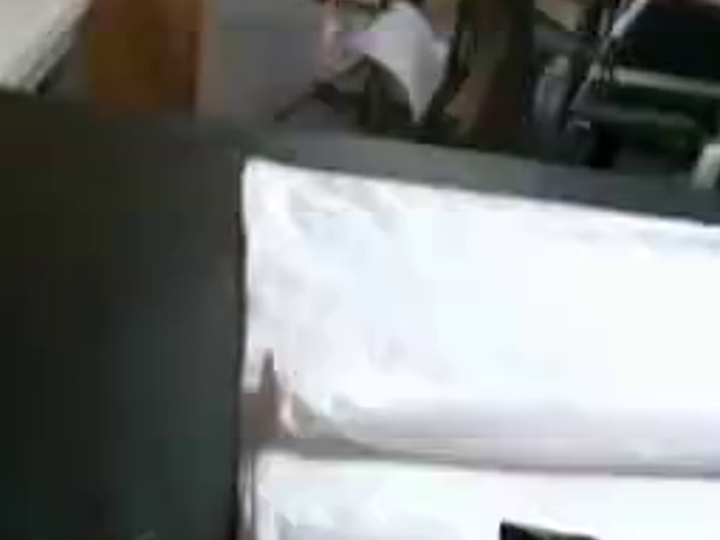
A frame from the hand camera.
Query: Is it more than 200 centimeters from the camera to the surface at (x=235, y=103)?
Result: yes
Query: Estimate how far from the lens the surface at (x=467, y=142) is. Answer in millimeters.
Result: Looks like 1737 millimeters.
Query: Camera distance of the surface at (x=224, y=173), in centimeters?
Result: The depth is 51.8 centimeters.
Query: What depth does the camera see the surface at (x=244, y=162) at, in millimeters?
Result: That's 534 millimeters.
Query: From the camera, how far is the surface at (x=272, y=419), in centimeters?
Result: Approximately 29.5 centimeters.
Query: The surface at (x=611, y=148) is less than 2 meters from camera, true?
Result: yes
